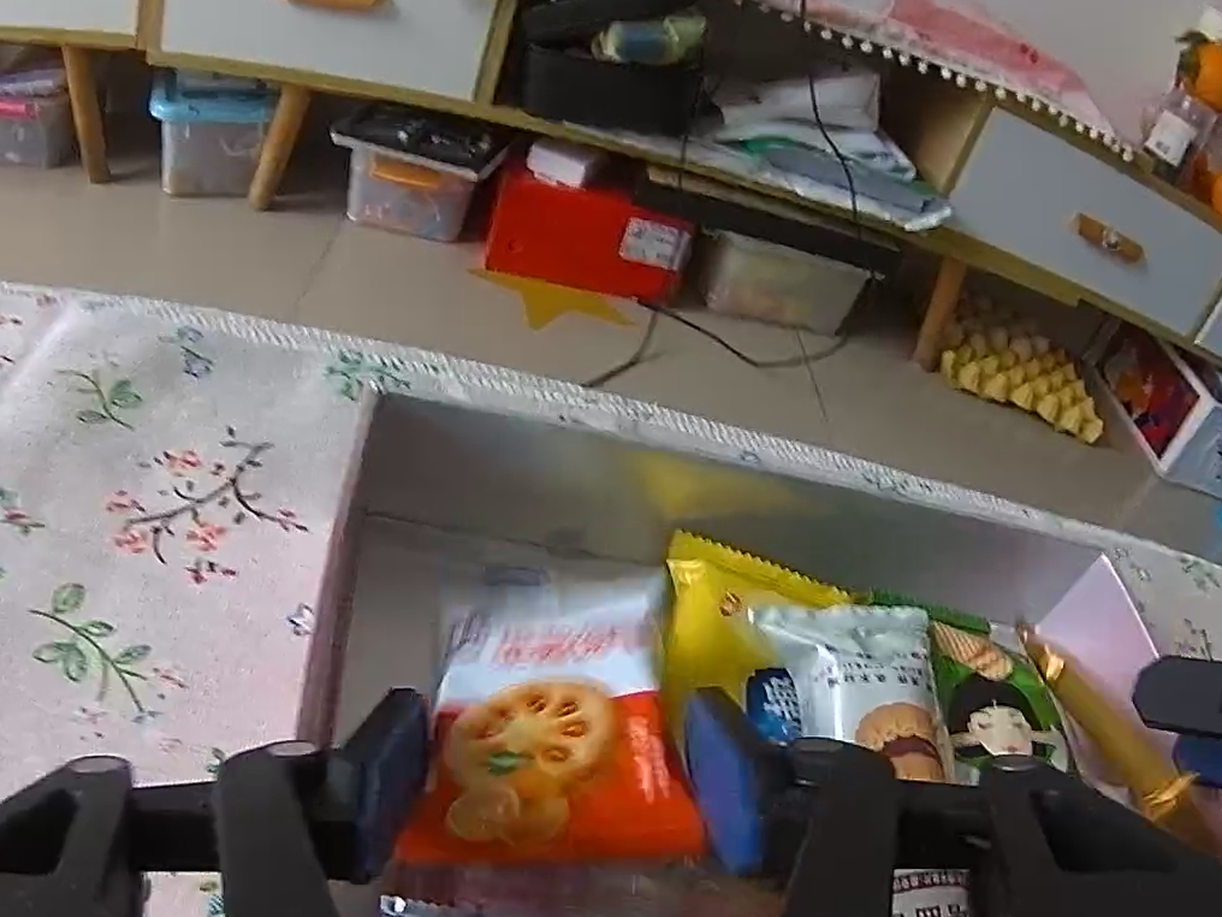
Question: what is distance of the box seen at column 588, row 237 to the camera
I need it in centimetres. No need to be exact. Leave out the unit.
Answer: 80

